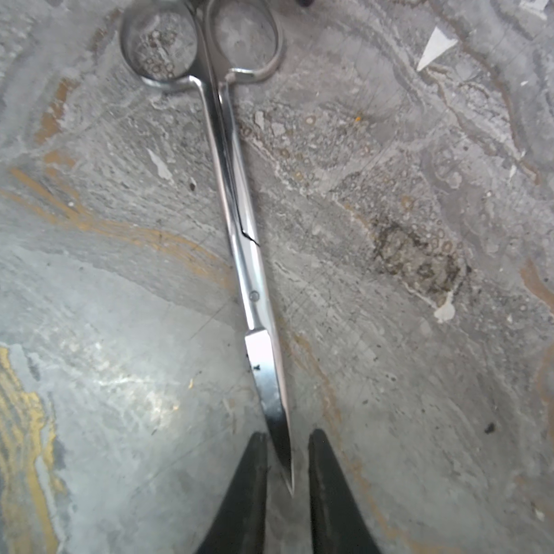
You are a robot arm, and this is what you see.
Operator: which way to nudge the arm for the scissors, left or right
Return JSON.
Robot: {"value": "left"}
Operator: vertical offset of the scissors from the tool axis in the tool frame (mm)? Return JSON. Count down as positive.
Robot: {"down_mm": -96}
